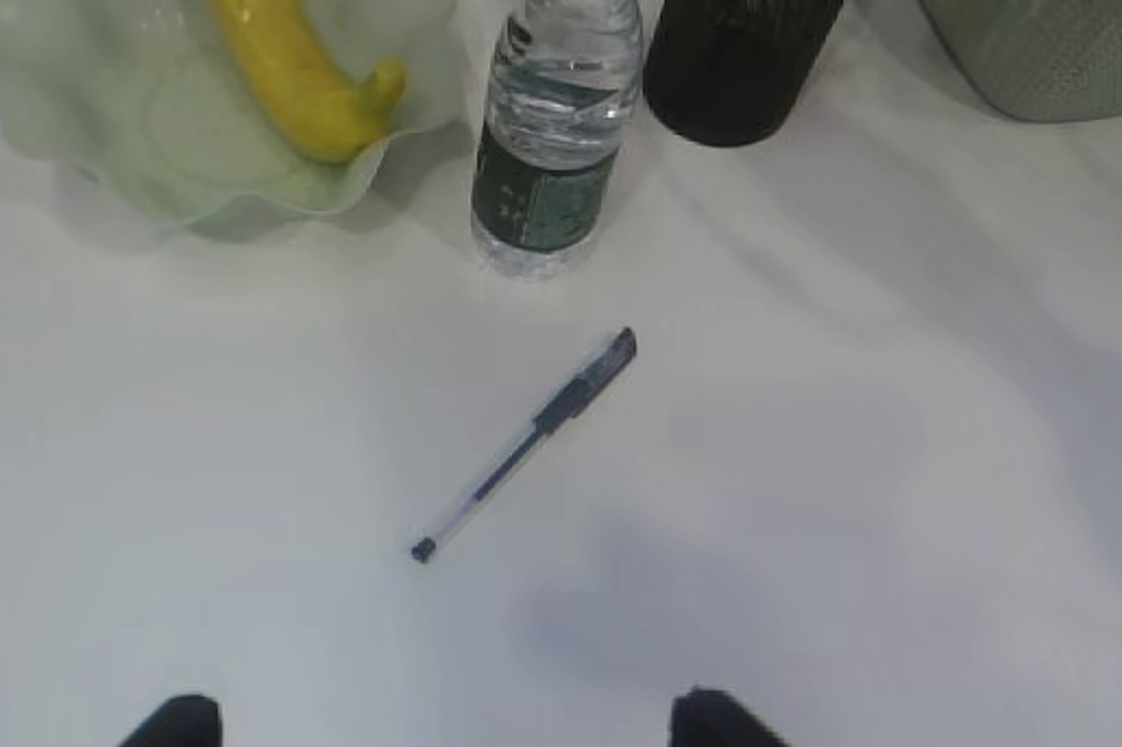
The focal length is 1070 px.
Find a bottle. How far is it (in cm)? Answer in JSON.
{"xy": [567, 55], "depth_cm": 40.1}
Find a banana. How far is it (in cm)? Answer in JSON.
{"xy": [325, 114], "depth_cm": 48.7}
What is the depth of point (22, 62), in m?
0.489
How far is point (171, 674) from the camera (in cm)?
42.5
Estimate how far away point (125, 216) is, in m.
0.511
